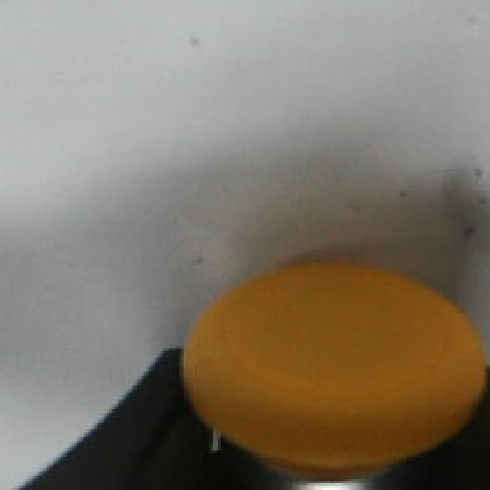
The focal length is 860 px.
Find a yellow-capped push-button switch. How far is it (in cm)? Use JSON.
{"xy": [334, 371], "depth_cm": 10.2}
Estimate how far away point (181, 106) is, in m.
0.115
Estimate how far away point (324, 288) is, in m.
0.117
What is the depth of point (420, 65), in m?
0.115
